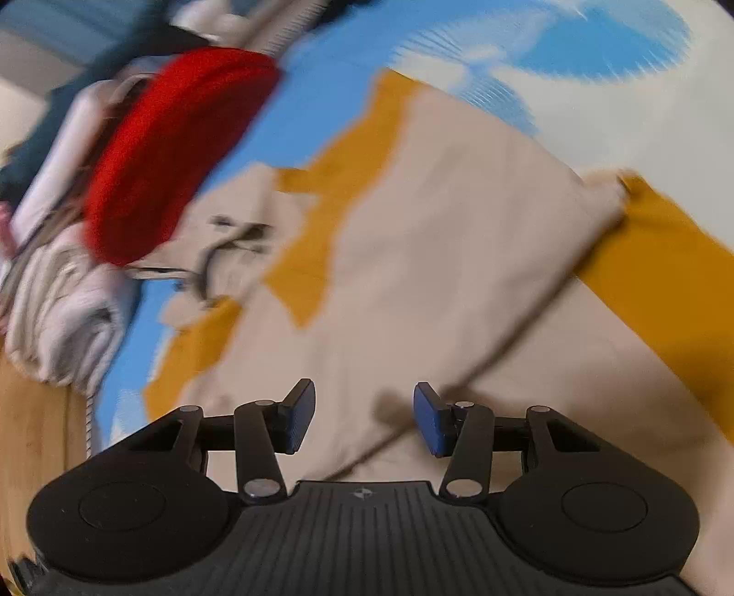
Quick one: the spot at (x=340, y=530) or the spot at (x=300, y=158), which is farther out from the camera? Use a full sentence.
Comparing how far the spot at (x=300, y=158) and the spot at (x=340, y=530) are from the camera, the farther is the spot at (x=300, y=158).
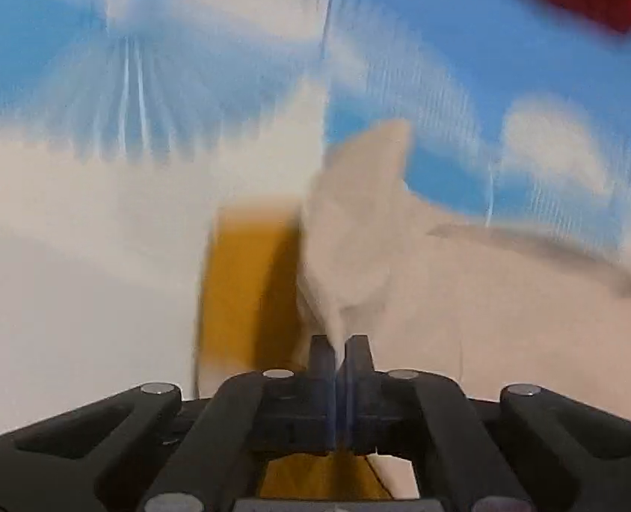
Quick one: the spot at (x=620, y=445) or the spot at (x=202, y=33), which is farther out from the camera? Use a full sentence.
Comparing how far the spot at (x=202, y=33) and the spot at (x=620, y=445) are from the camera, the farther is the spot at (x=202, y=33).
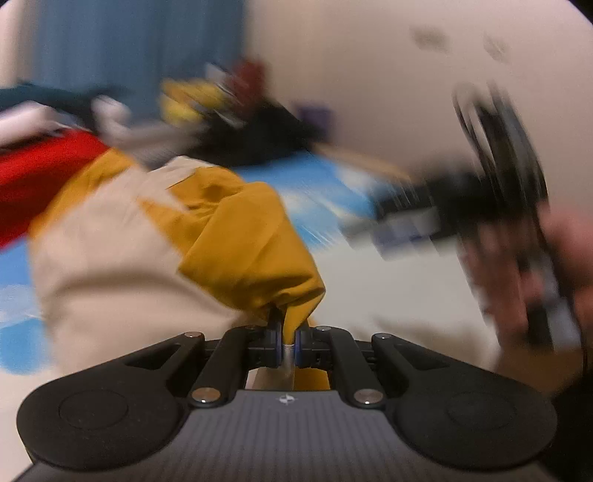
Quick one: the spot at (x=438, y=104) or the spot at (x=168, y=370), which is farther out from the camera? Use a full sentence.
Comparing how far the spot at (x=168, y=370) and the spot at (x=438, y=104) are from the camera, the farther is the spot at (x=438, y=104).
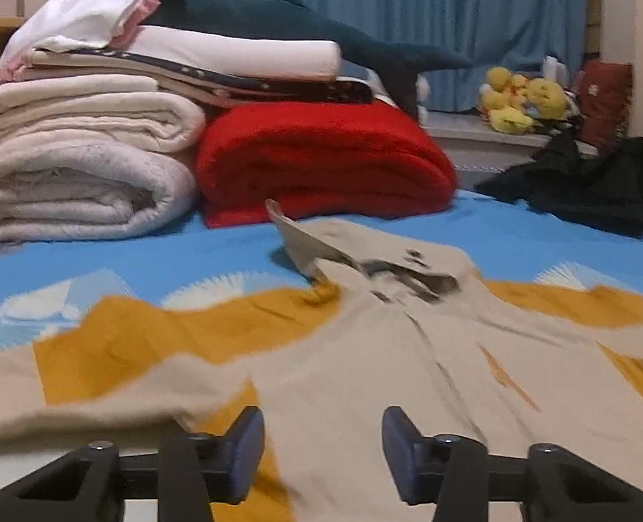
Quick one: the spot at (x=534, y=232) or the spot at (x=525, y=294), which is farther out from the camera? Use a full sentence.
Comparing how far the spot at (x=525, y=294) and the spot at (x=534, y=232) are from the camera, the farther is the spot at (x=534, y=232).
